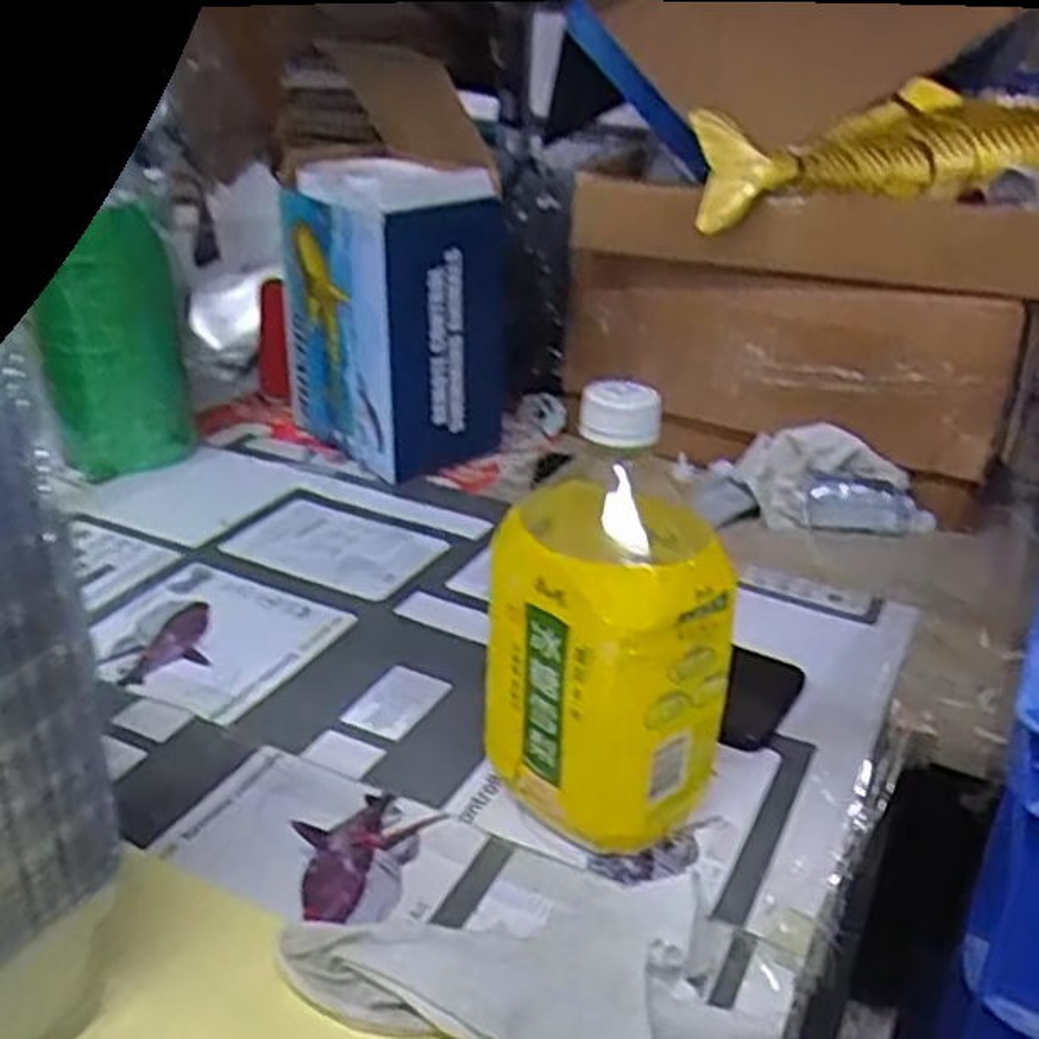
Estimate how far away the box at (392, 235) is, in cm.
81.7
